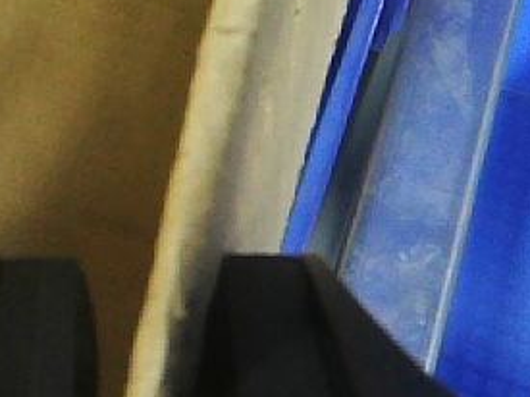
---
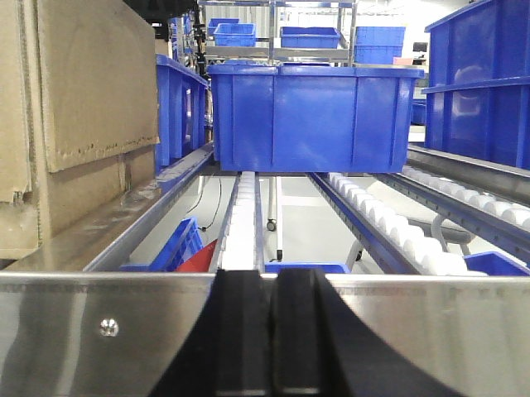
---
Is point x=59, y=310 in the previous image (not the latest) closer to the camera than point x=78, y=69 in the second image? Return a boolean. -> true
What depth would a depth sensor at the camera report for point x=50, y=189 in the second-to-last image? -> 28.8 cm
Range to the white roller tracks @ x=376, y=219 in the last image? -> 42.5 cm
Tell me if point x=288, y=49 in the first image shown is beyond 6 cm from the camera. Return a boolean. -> true
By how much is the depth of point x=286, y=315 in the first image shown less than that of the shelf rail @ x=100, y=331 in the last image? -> 9.4 cm
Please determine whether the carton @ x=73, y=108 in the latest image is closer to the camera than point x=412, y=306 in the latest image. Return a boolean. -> false
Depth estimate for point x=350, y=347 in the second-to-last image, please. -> 9.2 cm
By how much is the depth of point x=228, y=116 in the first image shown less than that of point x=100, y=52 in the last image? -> 26.7 cm
